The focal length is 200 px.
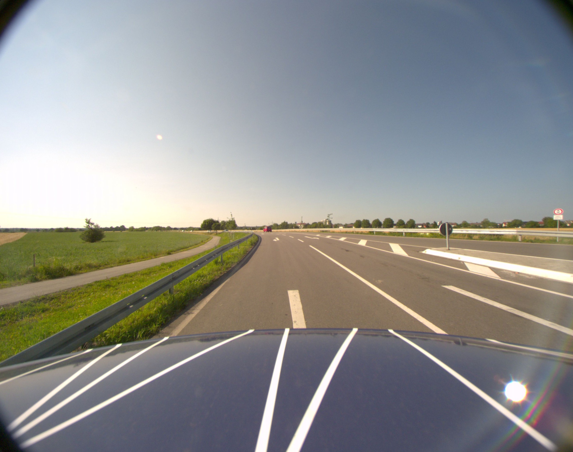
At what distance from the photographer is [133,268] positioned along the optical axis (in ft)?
44.7

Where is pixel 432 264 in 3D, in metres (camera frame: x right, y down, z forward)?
(5.47, 1.36, 7.61)

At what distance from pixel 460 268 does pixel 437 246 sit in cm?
632

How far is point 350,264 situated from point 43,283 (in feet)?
47.6

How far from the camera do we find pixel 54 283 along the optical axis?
9586mm

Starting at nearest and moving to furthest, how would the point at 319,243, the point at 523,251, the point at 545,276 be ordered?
the point at 545,276
the point at 523,251
the point at 319,243

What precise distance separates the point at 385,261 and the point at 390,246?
5161 millimetres

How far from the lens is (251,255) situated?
38.1 feet

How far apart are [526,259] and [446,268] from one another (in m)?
4.00

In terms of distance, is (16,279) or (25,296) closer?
(25,296)

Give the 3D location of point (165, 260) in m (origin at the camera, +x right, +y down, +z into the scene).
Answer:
(-10.78, 2.88, 17.75)

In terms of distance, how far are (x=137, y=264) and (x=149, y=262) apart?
1046 millimetres

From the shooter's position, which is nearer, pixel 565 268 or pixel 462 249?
pixel 565 268

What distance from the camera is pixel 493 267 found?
6396 mm

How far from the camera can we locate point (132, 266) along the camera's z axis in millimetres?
14940

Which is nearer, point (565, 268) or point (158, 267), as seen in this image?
point (565, 268)

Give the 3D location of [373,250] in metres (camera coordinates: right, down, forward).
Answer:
(4.88, 1.29, 11.49)

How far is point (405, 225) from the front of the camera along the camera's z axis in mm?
39839

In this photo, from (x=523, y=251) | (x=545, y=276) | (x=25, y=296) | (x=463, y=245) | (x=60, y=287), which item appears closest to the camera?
(x=545, y=276)

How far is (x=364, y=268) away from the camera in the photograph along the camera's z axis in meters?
7.30

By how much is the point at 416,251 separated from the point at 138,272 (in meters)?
15.8

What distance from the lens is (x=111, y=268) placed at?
14067 mm

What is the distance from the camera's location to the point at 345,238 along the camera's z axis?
2044 cm
